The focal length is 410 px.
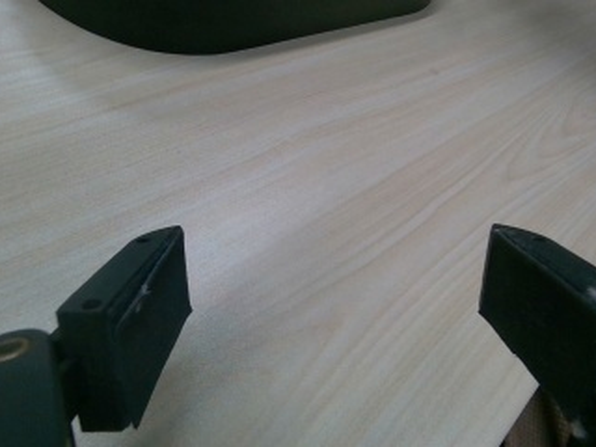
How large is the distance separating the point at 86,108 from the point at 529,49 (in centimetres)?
31.9

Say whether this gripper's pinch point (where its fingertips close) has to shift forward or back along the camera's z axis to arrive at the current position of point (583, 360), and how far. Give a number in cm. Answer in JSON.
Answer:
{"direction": "back", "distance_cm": 4.4}

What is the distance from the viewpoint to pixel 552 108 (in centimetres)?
27.8

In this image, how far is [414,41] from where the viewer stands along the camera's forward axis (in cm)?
26.3

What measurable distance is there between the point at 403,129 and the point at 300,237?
9.4 centimetres

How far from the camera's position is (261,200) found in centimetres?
16.5

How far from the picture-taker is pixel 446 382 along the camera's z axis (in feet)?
0.498

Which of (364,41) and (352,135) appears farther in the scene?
(364,41)

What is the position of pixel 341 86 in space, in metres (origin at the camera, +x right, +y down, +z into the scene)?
(0.023, -0.073, 0.217)

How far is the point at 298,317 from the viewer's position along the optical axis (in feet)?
0.478

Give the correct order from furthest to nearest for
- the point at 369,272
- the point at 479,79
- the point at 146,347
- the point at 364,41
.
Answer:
the point at 479,79 > the point at 364,41 > the point at 369,272 > the point at 146,347

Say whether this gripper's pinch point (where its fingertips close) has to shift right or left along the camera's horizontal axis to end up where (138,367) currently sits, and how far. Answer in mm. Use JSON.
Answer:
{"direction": "left", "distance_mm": 37}

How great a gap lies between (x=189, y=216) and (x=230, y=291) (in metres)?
0.033

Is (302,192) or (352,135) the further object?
(352,135)

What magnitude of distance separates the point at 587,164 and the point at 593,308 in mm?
241

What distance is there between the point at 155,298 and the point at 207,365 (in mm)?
59

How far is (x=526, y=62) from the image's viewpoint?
0.983ft

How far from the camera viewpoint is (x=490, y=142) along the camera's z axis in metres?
0.235

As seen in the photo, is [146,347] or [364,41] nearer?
[146,347]

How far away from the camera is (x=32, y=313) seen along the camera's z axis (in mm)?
120

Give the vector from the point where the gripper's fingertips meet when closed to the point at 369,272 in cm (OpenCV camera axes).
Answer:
(2.0, 1.3, 5.1)

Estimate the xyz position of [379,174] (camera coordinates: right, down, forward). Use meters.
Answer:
(0.039, -0.024, 0.194)

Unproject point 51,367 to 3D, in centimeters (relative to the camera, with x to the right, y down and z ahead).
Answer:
(-3.5, 2.0, 5.7)

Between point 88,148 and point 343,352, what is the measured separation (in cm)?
12.2

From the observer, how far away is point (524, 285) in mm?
83

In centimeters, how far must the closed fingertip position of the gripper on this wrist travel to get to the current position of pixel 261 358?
4.8

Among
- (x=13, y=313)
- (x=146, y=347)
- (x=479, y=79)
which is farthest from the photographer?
(x=479, y=79)
